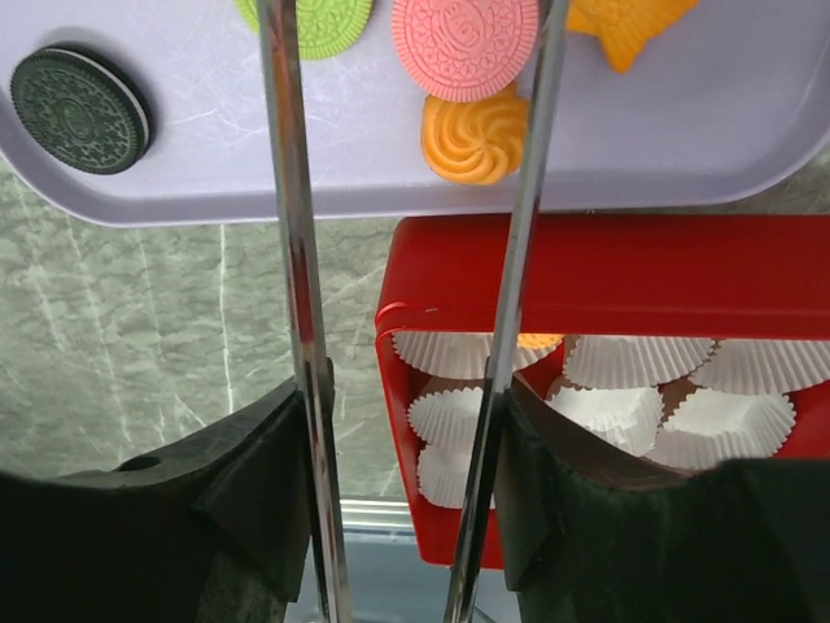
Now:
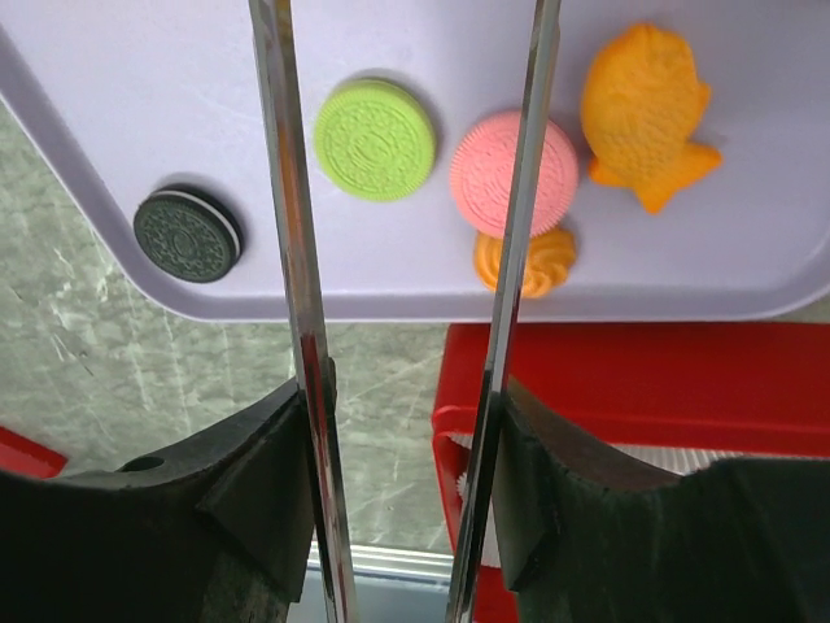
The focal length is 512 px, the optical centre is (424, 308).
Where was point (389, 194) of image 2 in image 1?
[322, 48]
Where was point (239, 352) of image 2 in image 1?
[160, 271]
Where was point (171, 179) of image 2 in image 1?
[57, 36]
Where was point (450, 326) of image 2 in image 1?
[397, 224]
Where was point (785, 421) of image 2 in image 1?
[756, 303]
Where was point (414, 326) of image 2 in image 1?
[357, 231]
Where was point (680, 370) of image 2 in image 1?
[645, 260]
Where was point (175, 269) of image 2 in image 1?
[70, 155]
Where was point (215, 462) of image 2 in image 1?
on the gripper
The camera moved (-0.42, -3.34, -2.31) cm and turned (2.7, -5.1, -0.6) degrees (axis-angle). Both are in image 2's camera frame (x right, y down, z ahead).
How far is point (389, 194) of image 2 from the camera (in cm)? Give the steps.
Match in image 1: (322, 48)
Lens distortion: small
With the camera's turn undone = (322, 48) rotated by (-2.7, 5.1, 0.6) degrees = (373, 80)
Parallax in y = 80 - 194 = -114 px
Pixels from centre = 80 - 308 = -228 px
Depth = (focal length * move down - pixels from centre * move ahead) / parallax = (512 * (-3.34) - (-228) * (-2.31)) / (-114) = (-1710.08 - 526.68) / (-114) = -2236.76 / (-114) = 19.6 cm
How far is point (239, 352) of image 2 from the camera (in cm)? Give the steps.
Match in image 1: (160, 271)
Lens distortion: small
With the camera's turn undone = (160, 271) rotated by (-2.7, 5.1, 0.6) degrees = (216, 294)
Parallax in y = 294 - 352 = -58 px
Pixels from centre = 294 - 308 = -14 px
Depth = (focal length * move down - pixels from centre * move ahead) / parallax = (512 * (-3.34) - (-14) * (-2.31)) / (-58) = (-1710.08 - 32.34) / (-58) = -1742.42 / (-58) = 30.0 cm
